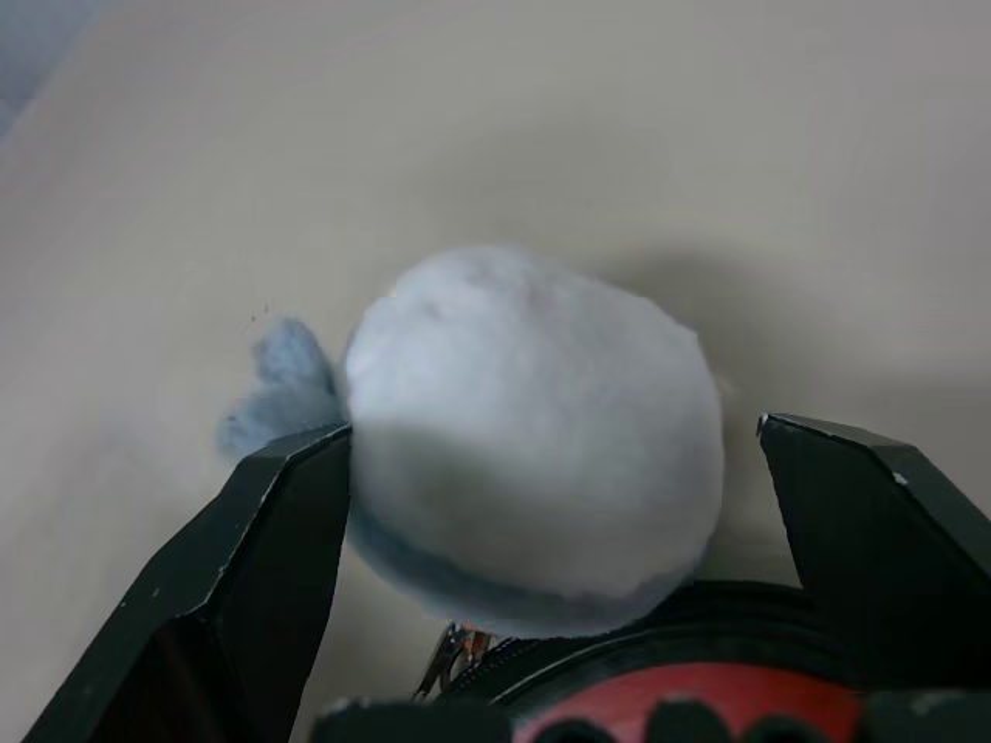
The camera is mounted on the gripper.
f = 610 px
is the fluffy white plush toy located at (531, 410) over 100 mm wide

No.

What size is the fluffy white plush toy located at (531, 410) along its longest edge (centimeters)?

9.3 cm.

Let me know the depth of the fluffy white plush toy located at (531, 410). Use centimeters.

8.8 cm.

